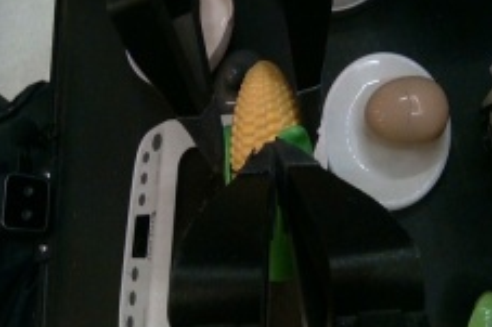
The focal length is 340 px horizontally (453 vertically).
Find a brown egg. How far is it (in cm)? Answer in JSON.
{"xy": [404, 111], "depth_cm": 23.6}
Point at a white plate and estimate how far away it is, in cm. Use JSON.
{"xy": [397, 178], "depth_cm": 25.3}
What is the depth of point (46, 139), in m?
0.371
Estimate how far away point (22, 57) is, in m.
1.455
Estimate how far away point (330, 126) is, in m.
0.276
